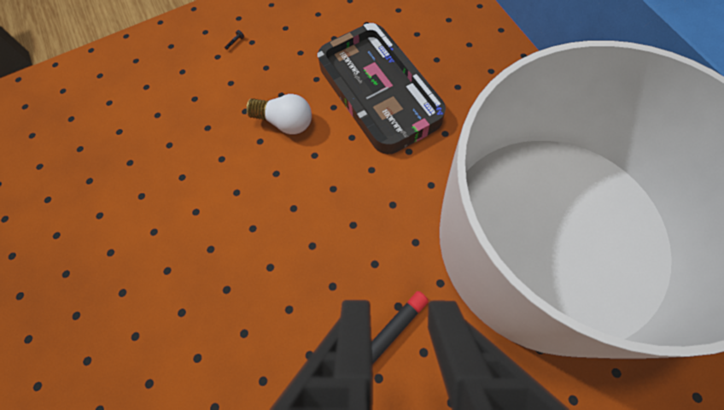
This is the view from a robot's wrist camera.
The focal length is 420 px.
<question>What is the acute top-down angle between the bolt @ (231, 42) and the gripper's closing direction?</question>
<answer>about 55°</answer>
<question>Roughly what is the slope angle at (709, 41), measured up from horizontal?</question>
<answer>about 0°</answer>
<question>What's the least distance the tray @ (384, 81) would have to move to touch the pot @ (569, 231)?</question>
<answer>about 1.3 inches</answer>
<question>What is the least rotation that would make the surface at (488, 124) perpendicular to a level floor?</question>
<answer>about 2°</answer>
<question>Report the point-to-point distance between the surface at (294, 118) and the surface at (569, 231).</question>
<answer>about 7.4 inches</answer>
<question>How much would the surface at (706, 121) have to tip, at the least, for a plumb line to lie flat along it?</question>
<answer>about 1°</answer>
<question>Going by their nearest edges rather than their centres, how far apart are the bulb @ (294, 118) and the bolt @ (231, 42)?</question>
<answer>about 2.5 inches</answer>
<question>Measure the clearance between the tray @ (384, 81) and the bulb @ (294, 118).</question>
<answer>about 1.0 inches</answer>
